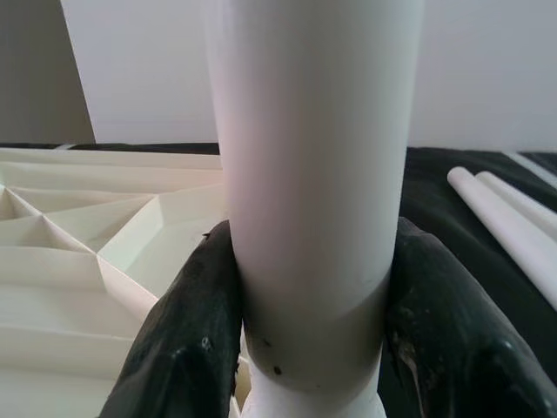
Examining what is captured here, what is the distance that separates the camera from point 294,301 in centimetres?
6.6

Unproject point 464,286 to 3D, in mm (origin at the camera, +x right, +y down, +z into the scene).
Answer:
(32, 14, 61)

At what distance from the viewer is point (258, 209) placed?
0.202ft

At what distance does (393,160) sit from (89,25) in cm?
58.8

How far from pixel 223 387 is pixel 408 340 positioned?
0.033 meters

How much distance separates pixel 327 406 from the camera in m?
0.080

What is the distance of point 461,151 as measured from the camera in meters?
0.517

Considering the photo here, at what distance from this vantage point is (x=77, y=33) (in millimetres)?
513

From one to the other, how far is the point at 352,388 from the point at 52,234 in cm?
32.7

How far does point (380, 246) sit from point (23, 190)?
1.462 ft

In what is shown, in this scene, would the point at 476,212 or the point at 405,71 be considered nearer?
the point at 405,71

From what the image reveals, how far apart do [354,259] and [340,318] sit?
0.013 m

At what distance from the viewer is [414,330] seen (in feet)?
0.195

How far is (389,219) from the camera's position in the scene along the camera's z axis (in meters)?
0.064

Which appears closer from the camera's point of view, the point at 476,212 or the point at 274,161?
the point at 274,161

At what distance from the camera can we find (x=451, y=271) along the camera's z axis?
63 millimetres

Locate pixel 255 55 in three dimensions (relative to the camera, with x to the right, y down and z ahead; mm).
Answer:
(-4, -23, 54)

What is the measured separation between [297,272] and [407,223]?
0.030 m

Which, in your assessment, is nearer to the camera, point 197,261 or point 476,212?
point 197,261

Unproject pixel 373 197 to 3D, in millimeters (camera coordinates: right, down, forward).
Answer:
(16, -1, 60)

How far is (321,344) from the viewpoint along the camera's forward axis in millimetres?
71
